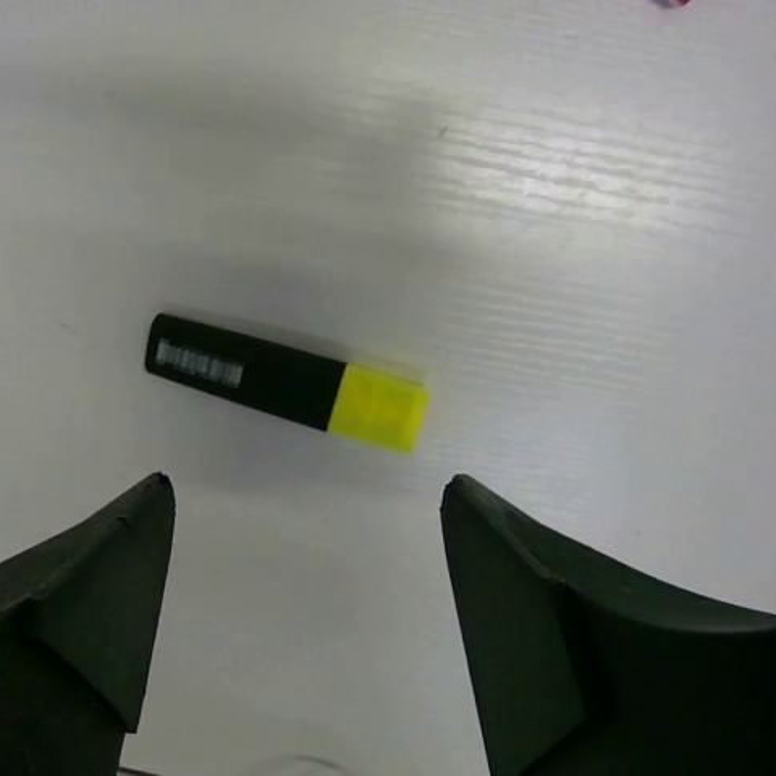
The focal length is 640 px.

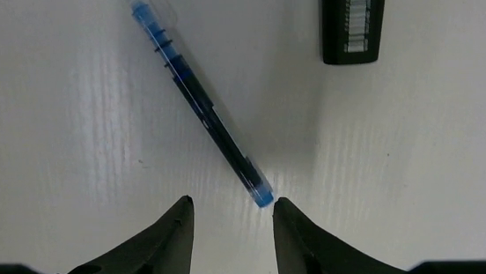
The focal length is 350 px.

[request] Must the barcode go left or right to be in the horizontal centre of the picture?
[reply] Left.
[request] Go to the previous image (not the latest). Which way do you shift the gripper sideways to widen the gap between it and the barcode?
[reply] Right.
